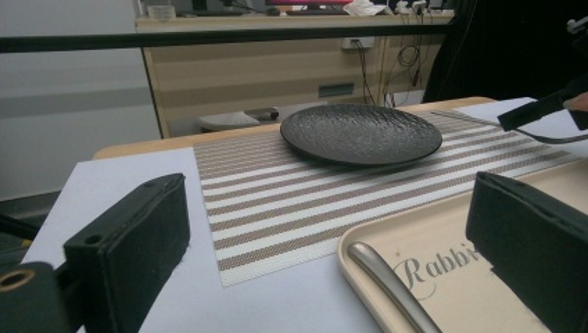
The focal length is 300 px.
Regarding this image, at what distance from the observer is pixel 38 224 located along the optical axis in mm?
1236

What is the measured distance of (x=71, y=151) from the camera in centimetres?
124.5

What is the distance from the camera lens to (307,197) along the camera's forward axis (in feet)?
0.97

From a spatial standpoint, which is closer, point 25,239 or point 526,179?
point 526,179

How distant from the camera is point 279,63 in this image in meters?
1.45

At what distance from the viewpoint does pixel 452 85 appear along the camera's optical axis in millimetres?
1412

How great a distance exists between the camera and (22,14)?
1008 millimetres

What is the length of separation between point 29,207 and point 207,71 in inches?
37.78

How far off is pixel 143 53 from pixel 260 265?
1265 mm

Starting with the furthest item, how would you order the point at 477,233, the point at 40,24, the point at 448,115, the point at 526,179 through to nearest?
the point at 40,24, the point at 448,115, the point at 526,179, the point at 477,233

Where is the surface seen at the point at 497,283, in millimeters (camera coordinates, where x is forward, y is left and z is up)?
(202, -137, -80)

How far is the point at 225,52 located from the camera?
1.34 m

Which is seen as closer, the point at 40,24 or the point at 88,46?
the point at 88,46

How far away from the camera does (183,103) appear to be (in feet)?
4.48

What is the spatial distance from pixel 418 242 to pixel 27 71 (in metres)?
1.42

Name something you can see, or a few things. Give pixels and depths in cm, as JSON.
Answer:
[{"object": "striped mat", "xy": [278, 201], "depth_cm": 29.1}, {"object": "black plate", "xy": [361, 132], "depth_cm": 42.4}]

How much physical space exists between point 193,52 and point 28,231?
913 mm

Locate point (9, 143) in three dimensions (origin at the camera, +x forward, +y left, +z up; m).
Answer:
(1.149, 1.099, 0.086)
